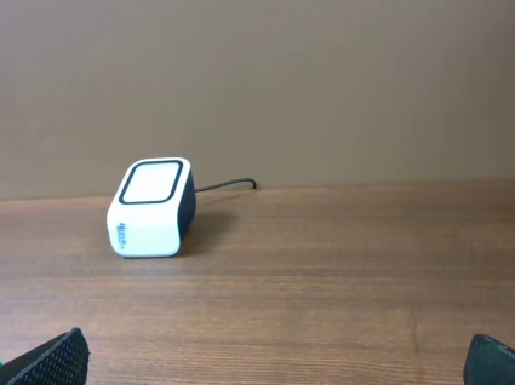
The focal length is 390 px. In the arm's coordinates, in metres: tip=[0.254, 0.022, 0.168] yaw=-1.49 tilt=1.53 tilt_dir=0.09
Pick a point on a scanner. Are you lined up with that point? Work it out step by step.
Scanner: at (149, 207)
Where the gripper would land if it went straight down: below the picture
Gap right in the picture ≈ -0.166 m
Gap up in the picture ≈ 0.352 m
Picture right, in the arm's axes = (cos(yaw), sin(yaw)) = (cos(-1.49), sin(-1.49)) = (0.081, -0.997)
Picture up, in the arm's axes = (-sin(yaw), cos(yaw)) = (0.997, 0.081)
Move = gap right × picture right + gap up × picture up = -0.166 × (0.081, -0.997) + 0.352 × (0.997, 0.081) = (0.337, 0.194) m
Target = tip + move = (0.254, 0.022) + (0.337, 0.194) = (0.591, 0.216) m
Length of the move = √(0.337² + 0.194²) = 0.389 m
Lined up (within 0.02 m)? 0.389 ≥ 0.02, so no
